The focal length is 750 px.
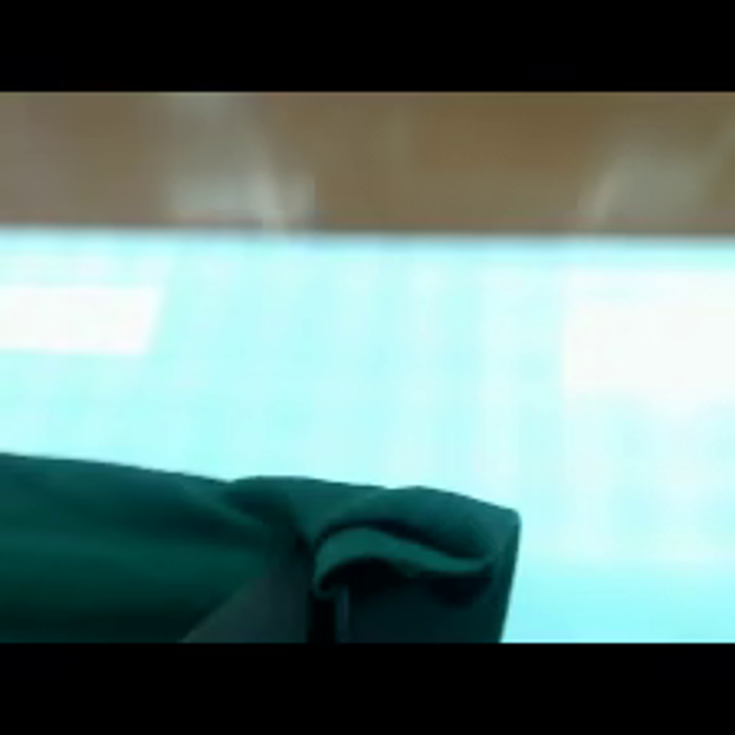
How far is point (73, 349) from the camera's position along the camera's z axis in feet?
2.298

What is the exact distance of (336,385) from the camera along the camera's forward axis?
26.54 inches

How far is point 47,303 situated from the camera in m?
0.724

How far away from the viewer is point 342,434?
650 millimetres

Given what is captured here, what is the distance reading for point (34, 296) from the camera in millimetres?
729
